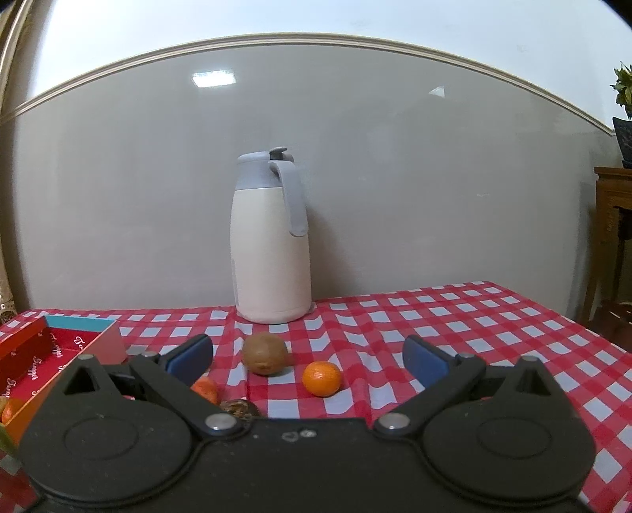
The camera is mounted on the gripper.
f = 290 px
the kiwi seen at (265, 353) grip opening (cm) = 5.3
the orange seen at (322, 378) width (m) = 0.040
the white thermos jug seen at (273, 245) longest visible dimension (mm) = 254
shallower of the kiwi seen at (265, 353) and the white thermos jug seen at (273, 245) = kiwi
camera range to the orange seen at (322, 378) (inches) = 10.3
